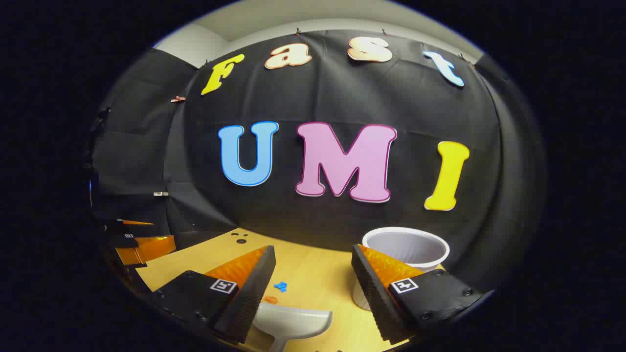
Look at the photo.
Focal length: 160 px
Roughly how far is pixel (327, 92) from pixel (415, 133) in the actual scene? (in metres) 0.399
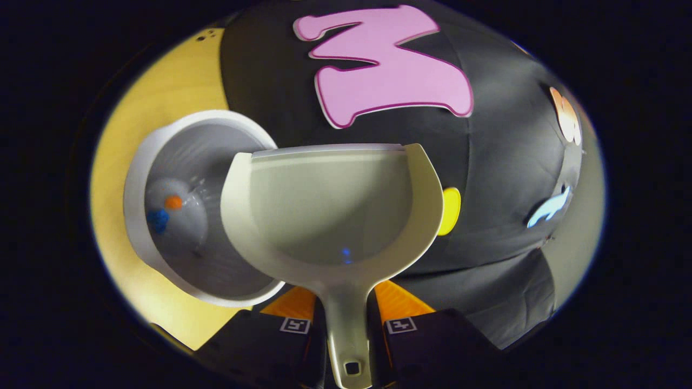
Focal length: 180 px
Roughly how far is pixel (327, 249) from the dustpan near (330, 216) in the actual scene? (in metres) 0.037
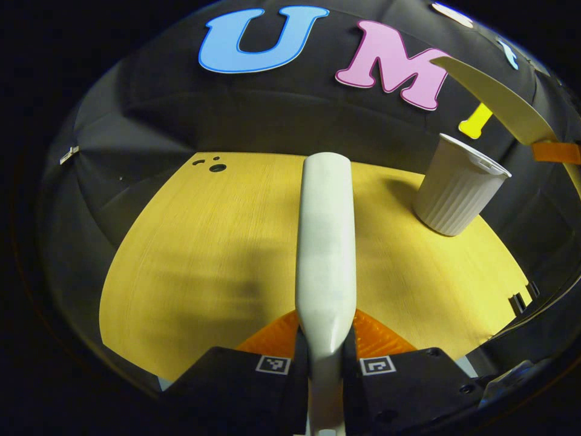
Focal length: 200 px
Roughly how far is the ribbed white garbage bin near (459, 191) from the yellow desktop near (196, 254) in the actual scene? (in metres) 0.594
